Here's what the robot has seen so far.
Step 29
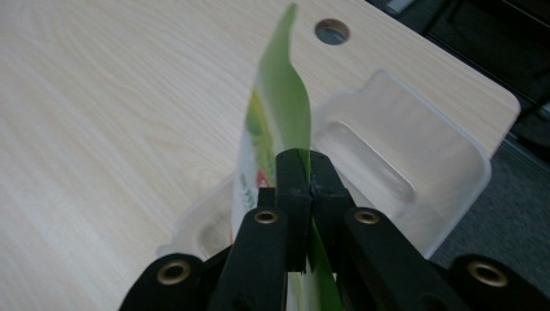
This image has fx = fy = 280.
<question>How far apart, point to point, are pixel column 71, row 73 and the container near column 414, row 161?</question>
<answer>about 0.410 m</answer>
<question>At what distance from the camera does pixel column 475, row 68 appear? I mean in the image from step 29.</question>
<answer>about 1.158 m</answer>
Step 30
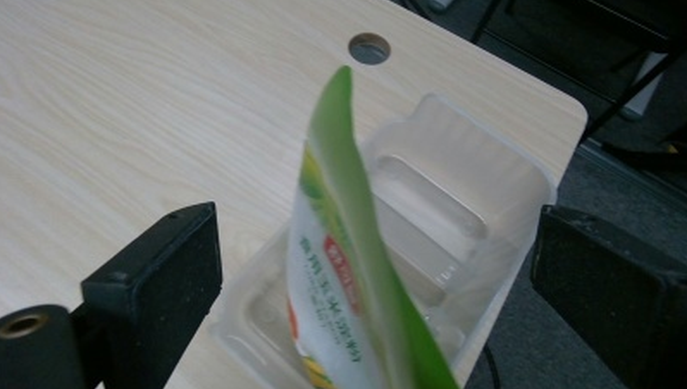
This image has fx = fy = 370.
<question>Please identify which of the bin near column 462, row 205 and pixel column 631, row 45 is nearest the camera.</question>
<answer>the bin near column 462, row 205</answer>
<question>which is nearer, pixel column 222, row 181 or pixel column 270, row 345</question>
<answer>pixel column 270, row 345</answer>
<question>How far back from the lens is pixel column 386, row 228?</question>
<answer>about 0.344 m</answer>
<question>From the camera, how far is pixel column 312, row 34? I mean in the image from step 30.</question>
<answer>about 0.433 m</answer>
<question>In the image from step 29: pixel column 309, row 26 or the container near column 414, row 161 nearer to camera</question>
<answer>the container near column 414, row 161</answer>
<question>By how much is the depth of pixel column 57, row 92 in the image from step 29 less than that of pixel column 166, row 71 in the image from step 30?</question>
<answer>0.066 m</answer>
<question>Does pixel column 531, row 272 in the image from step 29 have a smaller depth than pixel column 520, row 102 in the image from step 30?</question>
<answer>no</answer>
